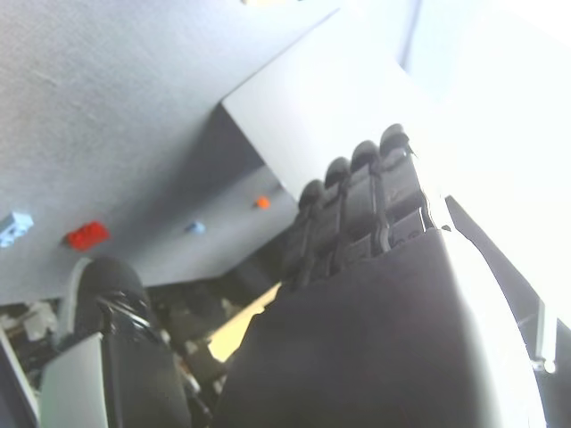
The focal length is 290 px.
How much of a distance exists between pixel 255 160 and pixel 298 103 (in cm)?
16.9

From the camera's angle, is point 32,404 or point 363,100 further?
point 32,404

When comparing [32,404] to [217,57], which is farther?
[32,404]

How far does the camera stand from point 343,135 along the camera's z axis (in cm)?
25.4

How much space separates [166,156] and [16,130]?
4.80 inches

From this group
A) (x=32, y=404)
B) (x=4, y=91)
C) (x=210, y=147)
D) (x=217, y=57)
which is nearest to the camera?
(x=4, y=91)

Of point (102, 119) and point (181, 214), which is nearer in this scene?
point (102, 119)

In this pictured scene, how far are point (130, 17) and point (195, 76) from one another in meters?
0.067

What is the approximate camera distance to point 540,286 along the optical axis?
55.4 centimetres

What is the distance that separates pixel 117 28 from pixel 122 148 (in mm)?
105

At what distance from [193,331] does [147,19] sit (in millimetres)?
2359

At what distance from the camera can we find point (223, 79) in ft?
0.842

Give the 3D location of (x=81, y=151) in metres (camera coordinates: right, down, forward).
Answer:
(-0.175, -0.060, 0.227)

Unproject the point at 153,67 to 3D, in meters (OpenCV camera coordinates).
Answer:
(-0.108, -0.114, 0.206)

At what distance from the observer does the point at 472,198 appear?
0.558 metres

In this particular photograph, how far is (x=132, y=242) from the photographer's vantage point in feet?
1.314

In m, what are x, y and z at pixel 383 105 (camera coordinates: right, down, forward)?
(0.067, -0.105, 0.251)

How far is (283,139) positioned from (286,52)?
0.281ft

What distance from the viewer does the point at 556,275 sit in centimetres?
50.0

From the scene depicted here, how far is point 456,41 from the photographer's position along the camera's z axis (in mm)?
336

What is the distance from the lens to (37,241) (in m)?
0.280

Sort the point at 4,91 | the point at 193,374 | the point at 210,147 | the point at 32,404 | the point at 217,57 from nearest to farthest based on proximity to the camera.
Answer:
the point at 4,91
the point at 217,57
the point at 210,147
the point at 32,404
the point at 193,374

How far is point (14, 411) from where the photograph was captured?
0.447 meters
